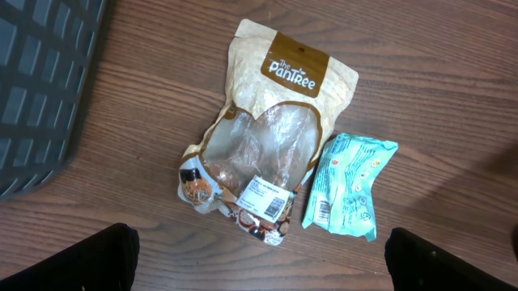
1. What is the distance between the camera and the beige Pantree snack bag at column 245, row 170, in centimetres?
27.6 cm.
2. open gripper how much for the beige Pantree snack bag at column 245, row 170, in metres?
0.119 m.
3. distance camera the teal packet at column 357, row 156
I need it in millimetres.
285 mm.
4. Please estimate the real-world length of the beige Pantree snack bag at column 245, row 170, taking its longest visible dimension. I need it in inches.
8.3 in.
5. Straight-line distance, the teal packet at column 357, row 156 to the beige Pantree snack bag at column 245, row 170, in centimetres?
12.2 cm.
